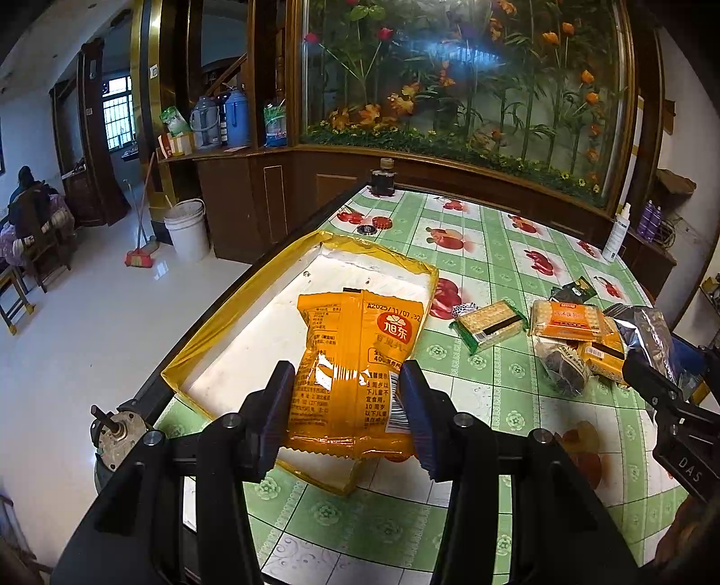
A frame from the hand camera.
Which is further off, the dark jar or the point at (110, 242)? The point at (110, 242)
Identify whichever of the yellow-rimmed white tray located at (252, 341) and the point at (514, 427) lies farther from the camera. The yellow-rimmed white tray located at (252, 341)
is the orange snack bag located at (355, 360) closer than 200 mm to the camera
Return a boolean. True
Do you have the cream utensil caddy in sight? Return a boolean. False
